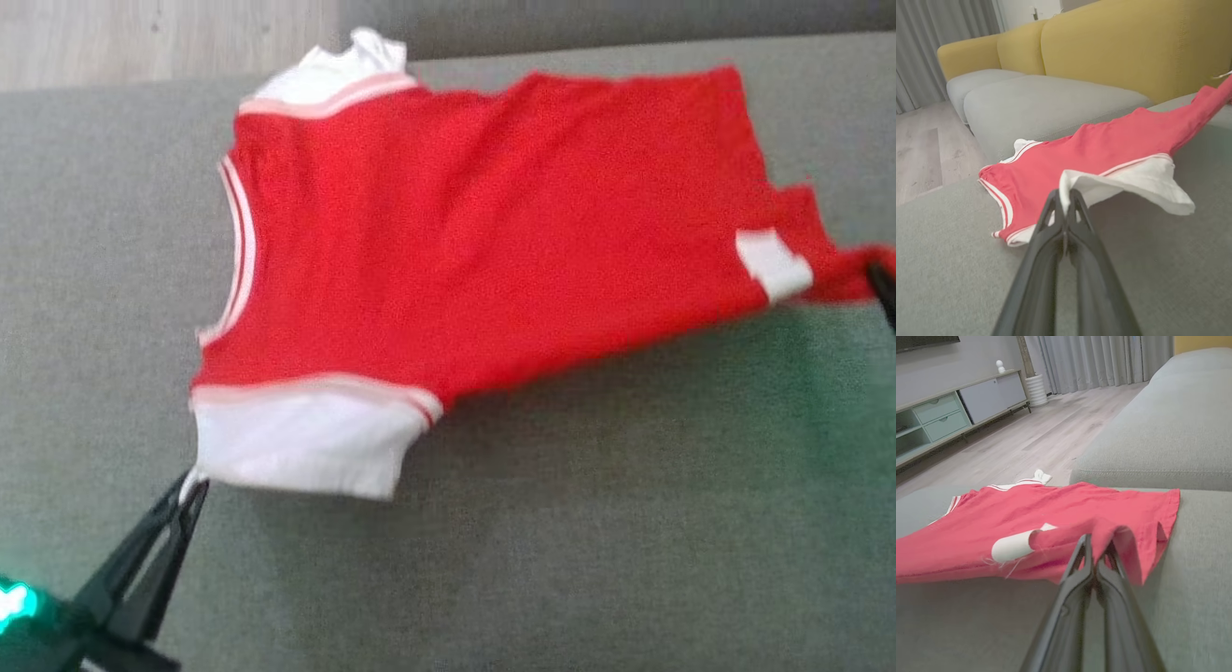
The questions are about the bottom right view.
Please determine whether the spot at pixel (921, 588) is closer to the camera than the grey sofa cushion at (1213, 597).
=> no
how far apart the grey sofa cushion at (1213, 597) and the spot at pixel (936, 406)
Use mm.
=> about 2454 millimetres
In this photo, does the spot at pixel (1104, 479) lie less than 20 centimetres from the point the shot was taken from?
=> no
